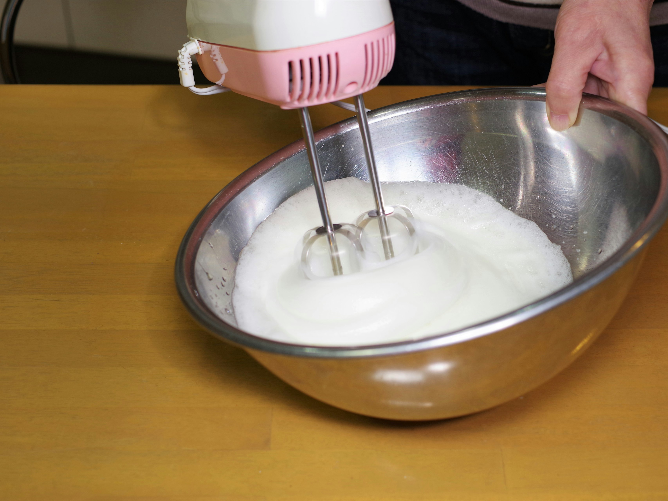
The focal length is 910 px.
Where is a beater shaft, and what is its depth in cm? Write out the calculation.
Position in the image: (320, 188)
Edge pixels: (302, 107), (338, 274)
Span in the image = sqrt((338 - 302)^2 + (274 - 107)^2) = 171 px
Real span: about 9.6 cm
Depth = focal length * real span / span in the image = 910 * 9.6 / 171 = 51.1 cm
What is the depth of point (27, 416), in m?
0.526
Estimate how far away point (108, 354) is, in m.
0.564
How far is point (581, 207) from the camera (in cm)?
59.3
